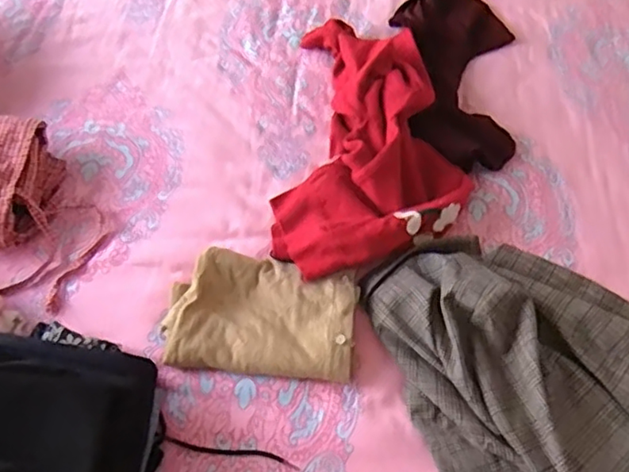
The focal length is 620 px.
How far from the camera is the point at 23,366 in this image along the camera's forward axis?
0.662 meters

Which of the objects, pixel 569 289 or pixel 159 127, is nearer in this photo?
pixel 569 289

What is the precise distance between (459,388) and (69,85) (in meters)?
0.818

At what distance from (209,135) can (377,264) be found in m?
0.359

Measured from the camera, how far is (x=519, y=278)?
0.816 m

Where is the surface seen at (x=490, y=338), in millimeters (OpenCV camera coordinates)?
(218, 127, 765)

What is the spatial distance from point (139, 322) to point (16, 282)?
0.623 ft

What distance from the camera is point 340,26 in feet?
3.499

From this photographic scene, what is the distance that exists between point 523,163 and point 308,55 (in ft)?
1.391

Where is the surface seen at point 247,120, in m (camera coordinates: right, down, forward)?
(-0.111, -0.193, 1.025)

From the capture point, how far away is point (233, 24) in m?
1.163

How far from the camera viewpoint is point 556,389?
29.00 inches

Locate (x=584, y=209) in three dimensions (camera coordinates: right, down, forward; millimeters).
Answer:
(406, -39, 923)

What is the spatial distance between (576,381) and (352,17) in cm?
77.8

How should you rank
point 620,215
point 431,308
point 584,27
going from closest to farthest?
point 431,308 < point 620,215 < point 584,27

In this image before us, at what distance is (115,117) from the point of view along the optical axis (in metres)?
1.029

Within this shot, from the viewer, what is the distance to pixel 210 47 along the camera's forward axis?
1.134 meters

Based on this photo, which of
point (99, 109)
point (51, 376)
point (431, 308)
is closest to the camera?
point (51, 376)

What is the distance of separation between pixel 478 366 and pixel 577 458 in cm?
14.3

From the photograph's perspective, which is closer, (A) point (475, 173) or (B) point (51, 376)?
(B) point (51, 376)

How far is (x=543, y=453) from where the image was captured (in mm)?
688

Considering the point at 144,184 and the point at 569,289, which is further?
the point at 144,184

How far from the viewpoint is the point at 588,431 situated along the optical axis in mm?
713
